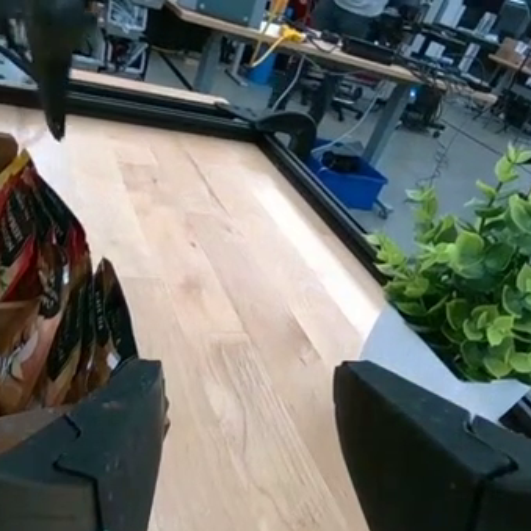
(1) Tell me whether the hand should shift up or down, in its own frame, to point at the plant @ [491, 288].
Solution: down
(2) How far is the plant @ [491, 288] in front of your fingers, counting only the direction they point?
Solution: ~12.5 centimeters
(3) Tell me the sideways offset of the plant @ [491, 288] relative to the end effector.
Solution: 12.6 centimeters to the right
